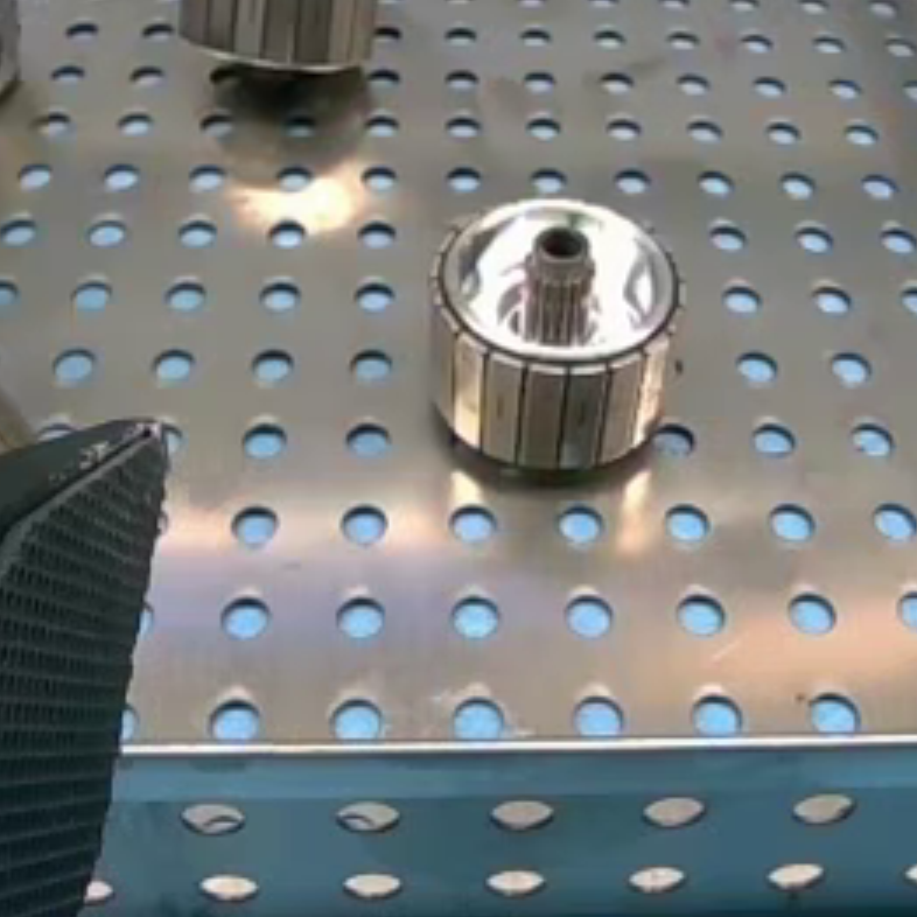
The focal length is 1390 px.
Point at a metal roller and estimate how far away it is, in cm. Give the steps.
Location: (554, 295)
Endpoints: (556, 201), (556, 470)
Size in the image = 470 − 201 = 269 px
Actual size ≈ 4.0 cm
Distance = focal length × actual size / size in the image = 1390 × 4.0 / 269 = 20.7 cm
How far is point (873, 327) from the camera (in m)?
0.234
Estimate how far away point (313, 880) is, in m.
0.155
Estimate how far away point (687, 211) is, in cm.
25.2
